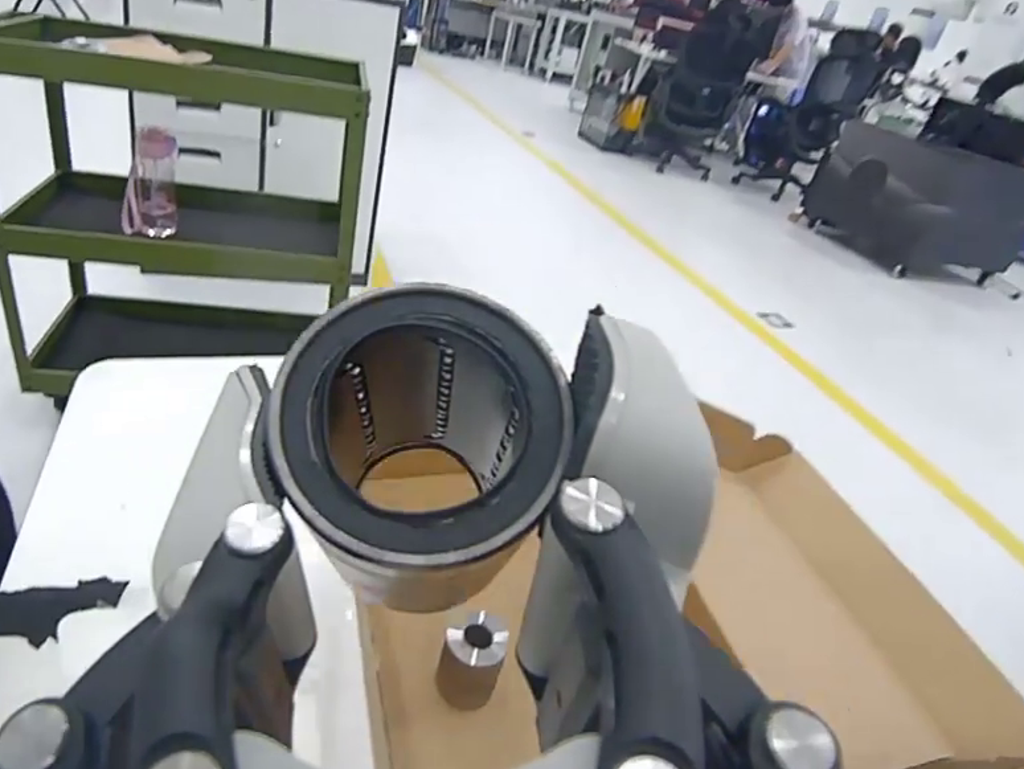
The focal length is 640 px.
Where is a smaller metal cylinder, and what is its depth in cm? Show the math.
Pixel: (475, 647)
Edge pixels: (461, 708), (483, 612)
Size in the image = √((483 - 461)² + (708 - 612)²) = 98 px
Real size ≈ 6.0 cm
Depth = focal length · real size / size in the image = 640 · 6.0 / 98 = 39.2 cm
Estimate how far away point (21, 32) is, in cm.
107.0
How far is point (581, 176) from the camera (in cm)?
349.2
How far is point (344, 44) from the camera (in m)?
1.709
